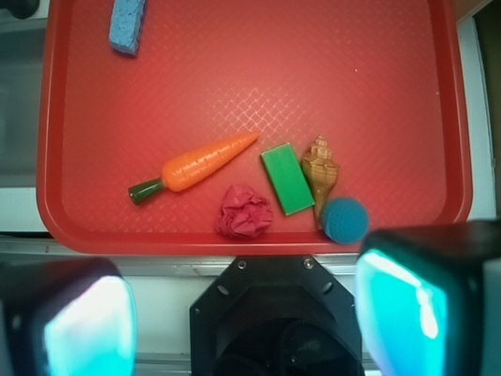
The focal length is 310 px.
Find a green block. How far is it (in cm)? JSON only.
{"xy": [288, 178], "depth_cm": 28.5}
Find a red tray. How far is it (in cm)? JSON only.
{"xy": [245, 61], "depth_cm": 30.3}
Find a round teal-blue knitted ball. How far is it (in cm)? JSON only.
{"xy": [346, 220], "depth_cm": 27.5}
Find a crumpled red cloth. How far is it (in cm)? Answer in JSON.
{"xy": [245, 213], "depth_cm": 26.7}
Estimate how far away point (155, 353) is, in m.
0.28
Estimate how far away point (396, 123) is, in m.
0.30
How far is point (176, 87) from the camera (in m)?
0.30
